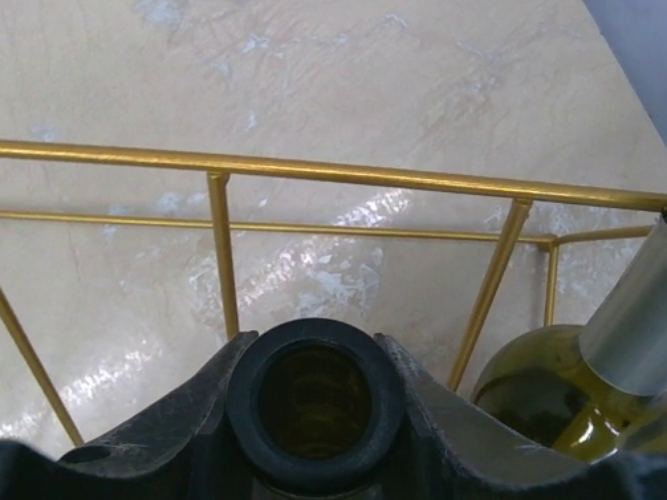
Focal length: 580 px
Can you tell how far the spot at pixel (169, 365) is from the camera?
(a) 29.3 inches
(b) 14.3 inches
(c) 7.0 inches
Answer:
b
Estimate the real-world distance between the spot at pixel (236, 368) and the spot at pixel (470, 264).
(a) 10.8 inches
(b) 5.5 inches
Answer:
a
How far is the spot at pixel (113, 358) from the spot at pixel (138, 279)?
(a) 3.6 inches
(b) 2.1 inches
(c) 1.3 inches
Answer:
b
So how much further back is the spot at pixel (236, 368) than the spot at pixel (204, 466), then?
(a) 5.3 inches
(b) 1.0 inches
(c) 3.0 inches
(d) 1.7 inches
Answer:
d
